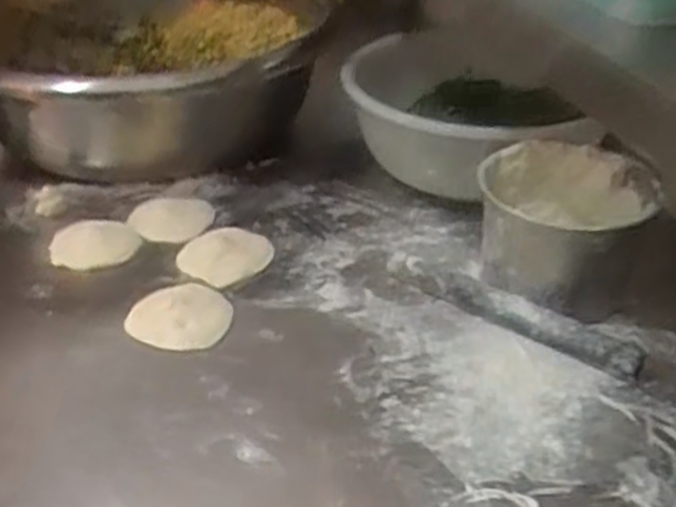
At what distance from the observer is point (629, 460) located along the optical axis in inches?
24.52

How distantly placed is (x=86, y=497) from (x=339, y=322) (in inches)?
10.32

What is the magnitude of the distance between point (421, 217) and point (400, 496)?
37.5cm

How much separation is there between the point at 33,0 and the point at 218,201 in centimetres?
51.2

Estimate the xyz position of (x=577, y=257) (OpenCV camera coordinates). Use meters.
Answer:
(0.200, 0.003, 0.717)

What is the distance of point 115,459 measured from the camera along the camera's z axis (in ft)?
2.04

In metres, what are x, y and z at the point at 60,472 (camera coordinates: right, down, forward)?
(-0.202, 0.159, 0.613)

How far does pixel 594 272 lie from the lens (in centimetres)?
73.0

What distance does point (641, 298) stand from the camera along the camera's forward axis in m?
0.77

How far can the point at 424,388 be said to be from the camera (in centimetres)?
68.2

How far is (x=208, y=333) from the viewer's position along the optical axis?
710 millimetres

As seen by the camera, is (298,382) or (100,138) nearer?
(298,382)

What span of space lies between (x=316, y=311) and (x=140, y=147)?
332mm

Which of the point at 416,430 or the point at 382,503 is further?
the point at 416,430

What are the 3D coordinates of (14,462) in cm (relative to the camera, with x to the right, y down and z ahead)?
(-24.1, 15.6, 63.0)

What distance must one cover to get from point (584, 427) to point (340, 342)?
0.21m

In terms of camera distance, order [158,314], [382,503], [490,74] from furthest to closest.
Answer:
[490,74] > [158,314] > [382,503]

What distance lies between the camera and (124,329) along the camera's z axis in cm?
73.7

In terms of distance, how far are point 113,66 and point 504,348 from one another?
28.40 inches

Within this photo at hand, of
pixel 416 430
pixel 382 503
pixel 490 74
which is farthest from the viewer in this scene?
pixel 490 74

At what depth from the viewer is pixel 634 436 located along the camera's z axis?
0.64 metres

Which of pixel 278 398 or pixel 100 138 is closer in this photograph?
pixel 278 398

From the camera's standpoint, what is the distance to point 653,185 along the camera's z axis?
2.494 ft
